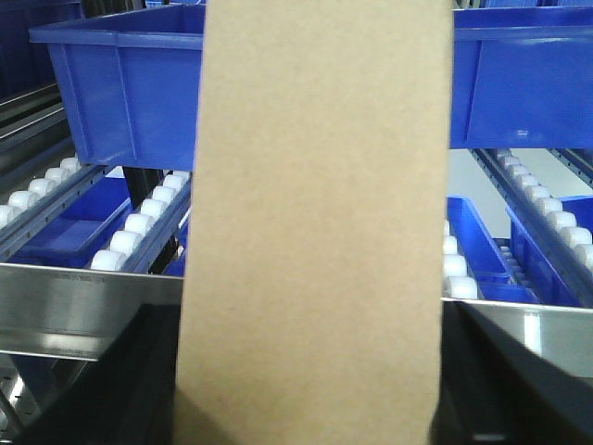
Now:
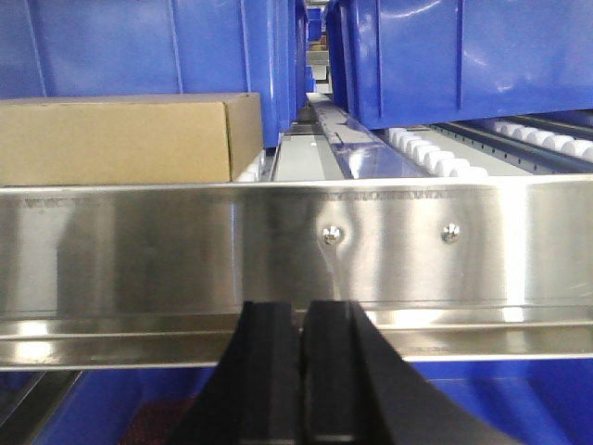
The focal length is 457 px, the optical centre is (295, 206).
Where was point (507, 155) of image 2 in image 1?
[494, 180]
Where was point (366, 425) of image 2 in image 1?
on the gripper
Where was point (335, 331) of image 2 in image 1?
on the gripper
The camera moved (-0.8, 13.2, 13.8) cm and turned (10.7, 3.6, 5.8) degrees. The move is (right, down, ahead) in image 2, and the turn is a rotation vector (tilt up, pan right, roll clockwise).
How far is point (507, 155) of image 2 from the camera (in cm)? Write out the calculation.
Match in image 1: (494, 180)
Lens distortion: small
Corrected for the turn = (494, 180) rotated by (-10.7, -3.6, -5.8) degrees = (462, 247)
Disparity in y = 247 − 155 = 92 px
Pixels from centre = 247 − 206 = 41 px
Depth = (focal length × move down − pixels from centre × move ahead) ÷ disparity = (457 × 13.2 − 41 × 13.8) ÷ 92 = (6032.4 − 565.8) ÷ 92 = 5466.6 ÷ 92 = 59.4 cm
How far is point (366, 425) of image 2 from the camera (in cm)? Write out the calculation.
Match in image 1: it moves with the camera, so can't triangulate
Estimated depth ≈ 7.3 cm
